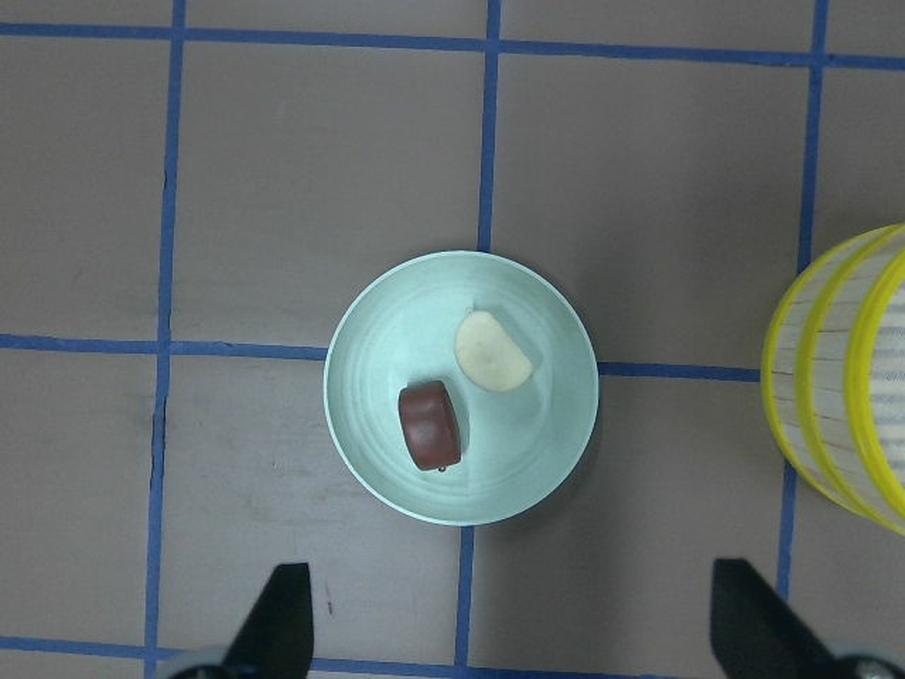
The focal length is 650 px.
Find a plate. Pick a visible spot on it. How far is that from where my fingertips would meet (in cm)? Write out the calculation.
Where the fingertips would meet: pixel (506, 576), depth ≈ 16.0 cm
Plate: pixel (396, 340), depth ≈ 50.0 cm
Ahead = object depth − fingertip depth = 50.0 − 16.0 = 34.0 cm
Right of the fingertips ≈ -5.9 cm
Down from the fingertips ≈ -5.7 cm
Total distance = √(ahead² + right² + down²) = √(34.0² + (-5.9)² + (-5.7)²) = 35.0 cm
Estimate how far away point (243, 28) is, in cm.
50.3
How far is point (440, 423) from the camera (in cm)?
46.2
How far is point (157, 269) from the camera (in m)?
0.507
